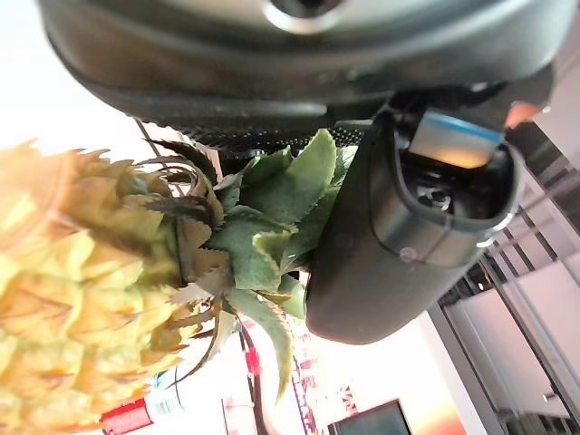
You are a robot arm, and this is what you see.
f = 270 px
Point (11, 344) appears at a camera distance of 2.7 inches.
From where the picture was taken, point (342, 240) is about 2.6 inches away.
Seen from the camera, point (44, 415) lies at a depth of 2.9 inches.
Ranking point (127, 235) and point (351, 203) by depth, the farther comes out as point (127, 235).
In this image, the depth of point (8, 346) is roughly 2.6 inches.
